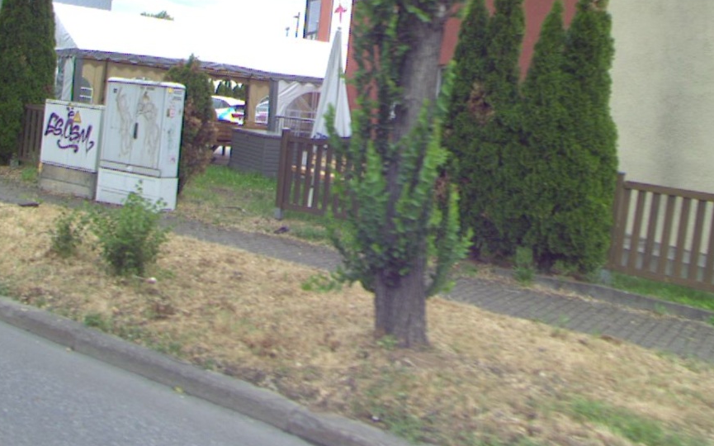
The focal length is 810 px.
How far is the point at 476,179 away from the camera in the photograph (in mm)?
8579

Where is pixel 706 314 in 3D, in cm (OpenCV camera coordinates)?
(316, 78, 760)

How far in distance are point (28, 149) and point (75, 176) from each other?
247 centimetres

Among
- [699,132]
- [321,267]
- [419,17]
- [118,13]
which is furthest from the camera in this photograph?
[118,13]

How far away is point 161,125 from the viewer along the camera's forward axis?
1017cm

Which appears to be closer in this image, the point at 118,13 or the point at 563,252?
the point at 563,252

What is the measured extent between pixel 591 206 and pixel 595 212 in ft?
0.24

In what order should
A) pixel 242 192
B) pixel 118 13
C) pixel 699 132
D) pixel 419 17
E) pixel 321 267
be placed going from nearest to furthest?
pixel 419 17, pixel 321 267, pixel 699 132, pixel 242 192, pixel 118 13

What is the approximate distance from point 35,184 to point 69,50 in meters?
4.09

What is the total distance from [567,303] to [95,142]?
653 cm

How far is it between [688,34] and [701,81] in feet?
1.97

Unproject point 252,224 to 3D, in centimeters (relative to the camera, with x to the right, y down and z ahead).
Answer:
(-131, 1, 1019)

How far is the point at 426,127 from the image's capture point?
4.68 m

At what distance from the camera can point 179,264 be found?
686 centimetres

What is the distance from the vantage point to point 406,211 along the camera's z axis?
466 centimetres

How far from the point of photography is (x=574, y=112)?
824cm

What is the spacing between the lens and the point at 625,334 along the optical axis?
6.80 metres

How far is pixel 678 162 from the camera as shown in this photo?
10207mm

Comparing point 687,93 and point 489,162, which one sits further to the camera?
point 687,93

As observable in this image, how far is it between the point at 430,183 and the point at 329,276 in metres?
2.86

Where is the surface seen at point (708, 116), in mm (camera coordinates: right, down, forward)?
(4212, -1244, 9839)

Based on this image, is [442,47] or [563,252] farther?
[563,252]

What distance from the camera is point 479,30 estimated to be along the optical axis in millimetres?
8773
